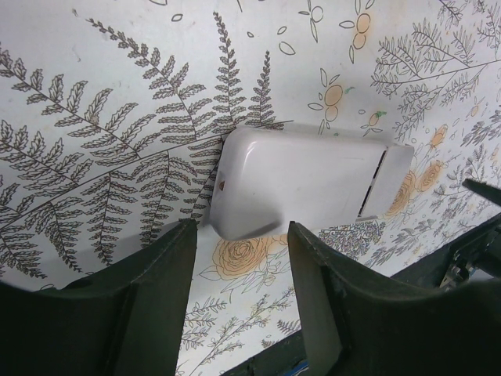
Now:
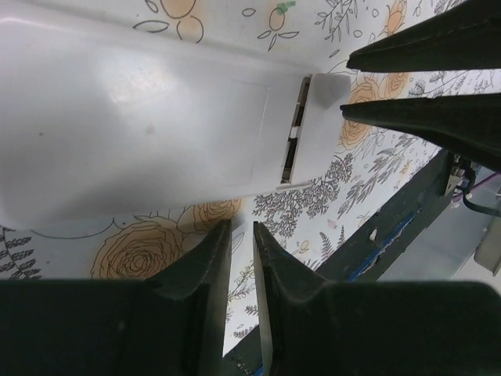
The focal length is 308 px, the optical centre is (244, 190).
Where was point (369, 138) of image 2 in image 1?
[399, 215]
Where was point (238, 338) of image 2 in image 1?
[262, 347]
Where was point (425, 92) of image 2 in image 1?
[444, 194]
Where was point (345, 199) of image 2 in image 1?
[370, 257]
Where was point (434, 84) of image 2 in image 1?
[451, 190]
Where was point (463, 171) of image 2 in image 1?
[458, 269]
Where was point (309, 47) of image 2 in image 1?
[384, 141]
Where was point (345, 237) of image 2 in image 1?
hidden
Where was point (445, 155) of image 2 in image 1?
[447, 251]
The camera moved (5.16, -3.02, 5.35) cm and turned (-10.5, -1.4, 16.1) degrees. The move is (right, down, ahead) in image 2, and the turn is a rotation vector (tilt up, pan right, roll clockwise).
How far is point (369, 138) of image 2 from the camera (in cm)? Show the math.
Same point in image 1: (399, 215)
Lens distortion: small
With the camera's turn undone = (399, 215) rotated by (10.5, 1.4, -16.1) degrees = (404, 113)
Parallax in x = 404 - 369 = 35 px
Pixels from centre = 404 - 244 = 160 px
Depth = (focal length * move right - pixels from centre * move ahead) / parallax = (308 * 5.16 - 160 * 5.35) / 35 = (1589.28 - 856) / 35 = 733.28 / 35 = 21.0 cm
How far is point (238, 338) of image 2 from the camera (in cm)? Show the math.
Same point in image 1: (262, 347)
Lens distortion: small
With the camera's turn undone = (262, 347) rotated by (10.5, 1.4, -16.1) degrees = (300, 271)
Parallax in y = 271 - 338 = -67 px
Pixels from centre = 271 - 190 = 81 px
Depth = (focal length * move down - pixels from centre * move ahead) / parallax = (308 * (-3.02) - 81 * 5.35) / (-67) = (-930.16 - 433.35) / (-67) = -1363.51 / (-67) = 20.4 cm
